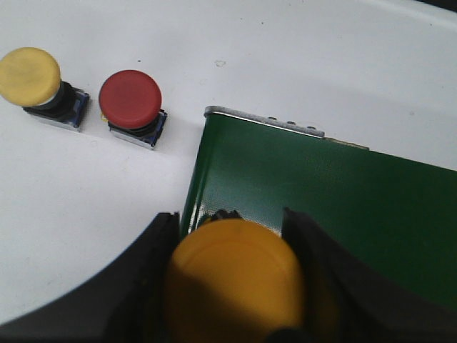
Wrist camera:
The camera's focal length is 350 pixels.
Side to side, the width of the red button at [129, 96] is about 3.8 cm.
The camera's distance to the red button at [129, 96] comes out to 22.4 cm.
